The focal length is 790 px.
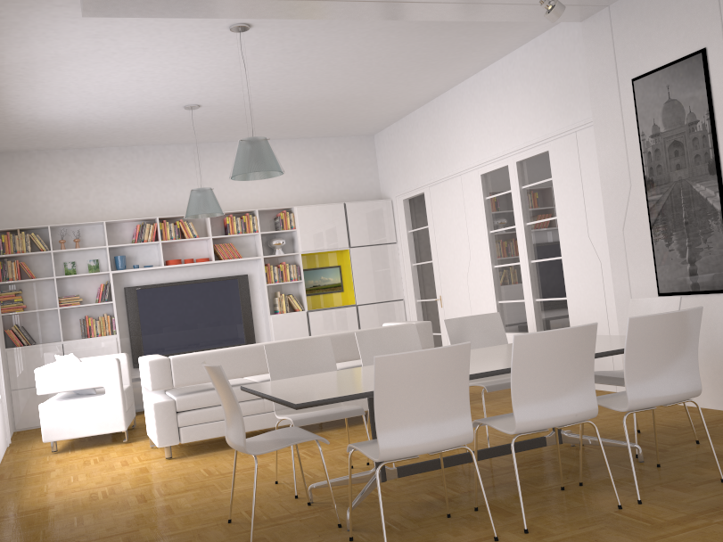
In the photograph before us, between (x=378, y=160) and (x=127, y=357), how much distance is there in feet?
16.6

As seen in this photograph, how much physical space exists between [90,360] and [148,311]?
2.01m

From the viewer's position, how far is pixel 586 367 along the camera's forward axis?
3.86 meters

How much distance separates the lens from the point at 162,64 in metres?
7.31

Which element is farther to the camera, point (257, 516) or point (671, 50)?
point (671, 50)

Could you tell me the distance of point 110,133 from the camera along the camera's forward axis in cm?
975

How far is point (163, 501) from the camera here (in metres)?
5.13

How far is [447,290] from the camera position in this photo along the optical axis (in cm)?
1023

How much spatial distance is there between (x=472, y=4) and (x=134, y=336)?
635 centimetres

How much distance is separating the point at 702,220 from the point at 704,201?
15 cm

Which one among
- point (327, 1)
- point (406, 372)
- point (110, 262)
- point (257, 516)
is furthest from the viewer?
point (110, 262)

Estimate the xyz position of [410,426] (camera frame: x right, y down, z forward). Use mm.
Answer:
(218, 693, 3512)

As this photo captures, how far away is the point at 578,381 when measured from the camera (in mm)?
3843

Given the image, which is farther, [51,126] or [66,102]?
[51,126]

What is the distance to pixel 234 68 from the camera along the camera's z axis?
7.70 m

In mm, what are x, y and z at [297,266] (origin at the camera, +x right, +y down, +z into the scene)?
(-908, -69, 11166)

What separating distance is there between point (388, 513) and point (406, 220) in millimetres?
7250

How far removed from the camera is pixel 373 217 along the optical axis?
11.4 meters

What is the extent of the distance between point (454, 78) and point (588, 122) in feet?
7.52

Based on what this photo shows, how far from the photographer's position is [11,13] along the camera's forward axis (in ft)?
18.8

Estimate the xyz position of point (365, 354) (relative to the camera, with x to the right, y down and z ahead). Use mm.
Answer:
(31, 584, 5524)

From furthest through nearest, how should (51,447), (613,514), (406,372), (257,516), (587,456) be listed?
(51,447) > (587,456) > (257,516) > (613,514) > (406,372)
